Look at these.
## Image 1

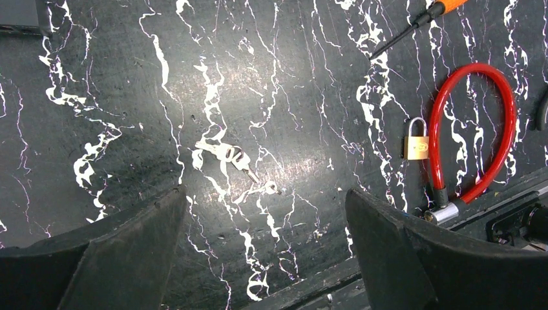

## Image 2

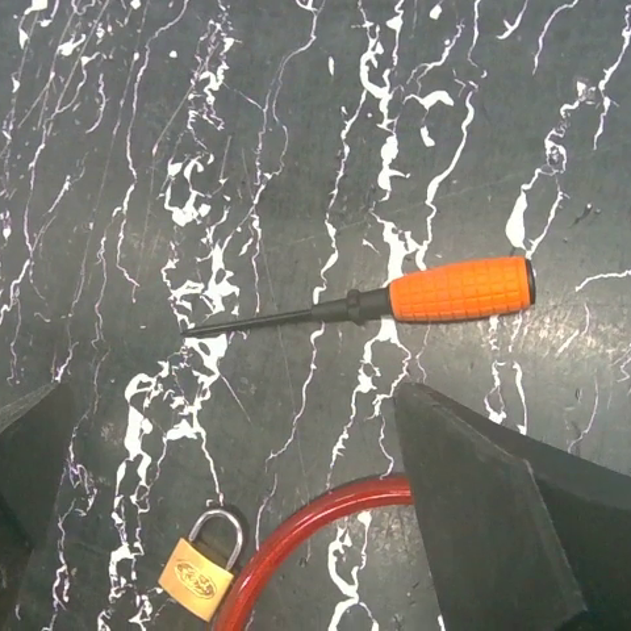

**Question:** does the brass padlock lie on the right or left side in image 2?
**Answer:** left

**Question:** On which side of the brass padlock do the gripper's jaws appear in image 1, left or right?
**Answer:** left

